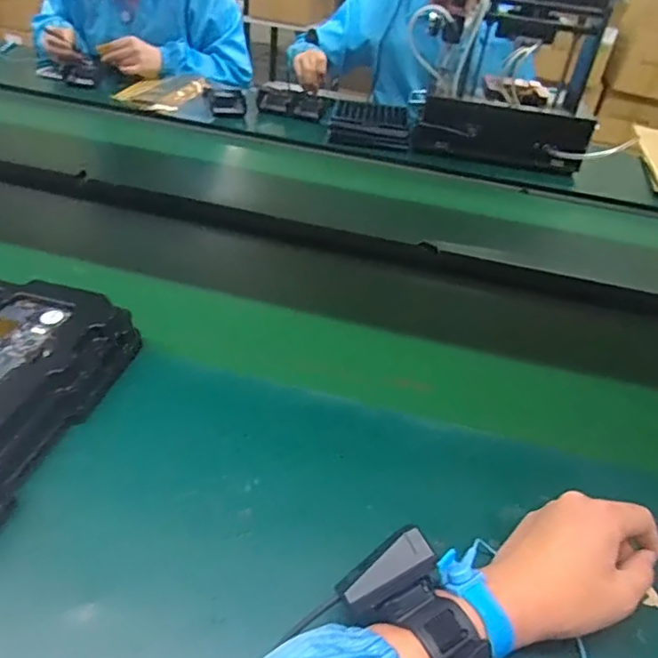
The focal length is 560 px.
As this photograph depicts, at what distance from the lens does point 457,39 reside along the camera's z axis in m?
1.009

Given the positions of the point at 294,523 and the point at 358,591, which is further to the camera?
the point at 294,523

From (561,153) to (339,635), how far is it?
3.261 feet

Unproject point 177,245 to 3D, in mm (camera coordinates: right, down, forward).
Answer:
(-222, -122, 827)

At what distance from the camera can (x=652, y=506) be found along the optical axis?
52.5cm

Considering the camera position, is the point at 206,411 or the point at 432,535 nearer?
the point at 432,535

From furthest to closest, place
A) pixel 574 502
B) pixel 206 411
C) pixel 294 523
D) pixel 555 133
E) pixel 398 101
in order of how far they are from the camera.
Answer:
pixel 398 101
pixel 555 133
pixel 206 411
pixel 294 523
pixel 574 502

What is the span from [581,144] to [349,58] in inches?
26.50

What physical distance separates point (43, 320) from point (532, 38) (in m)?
0.953

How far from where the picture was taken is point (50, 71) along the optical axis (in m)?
1.262

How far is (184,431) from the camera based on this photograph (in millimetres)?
511

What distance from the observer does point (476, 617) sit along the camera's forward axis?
1.174 feet

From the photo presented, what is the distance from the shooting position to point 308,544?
0.457 m

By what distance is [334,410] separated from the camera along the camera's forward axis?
54.6 centimetres

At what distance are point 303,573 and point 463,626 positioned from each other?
13.6cm

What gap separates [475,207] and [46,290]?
2.635 ft

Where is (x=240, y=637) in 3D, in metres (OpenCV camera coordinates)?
(-0.062, 0.217, 0.397)

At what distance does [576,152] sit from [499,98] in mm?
179

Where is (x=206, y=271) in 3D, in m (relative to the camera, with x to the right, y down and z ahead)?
(-0.179, -0.084, 0.827)

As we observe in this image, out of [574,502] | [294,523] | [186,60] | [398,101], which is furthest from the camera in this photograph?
[398,101]

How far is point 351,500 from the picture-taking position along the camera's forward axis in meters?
0.484

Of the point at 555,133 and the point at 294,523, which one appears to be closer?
the point at 294,523

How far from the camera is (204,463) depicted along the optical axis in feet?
1.627
